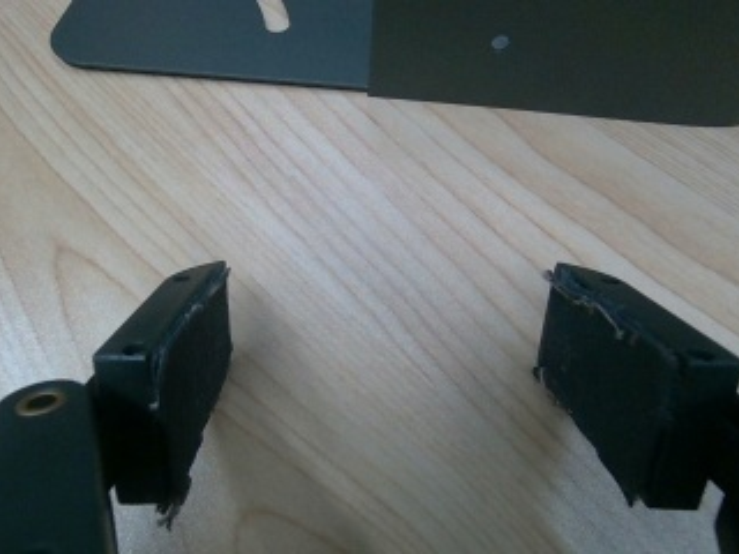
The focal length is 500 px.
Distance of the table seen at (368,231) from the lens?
12 centimetres
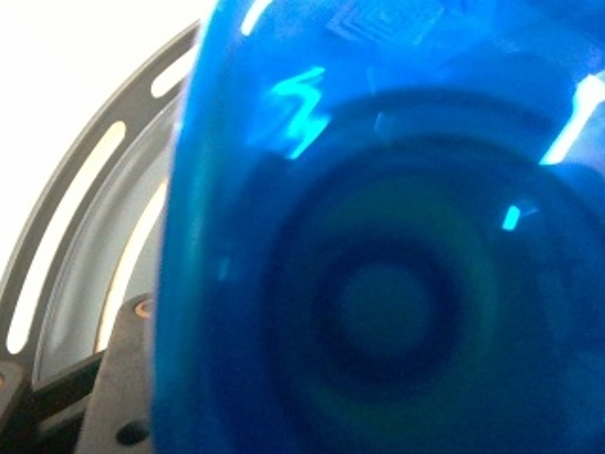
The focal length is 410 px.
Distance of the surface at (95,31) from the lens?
23 centimetres
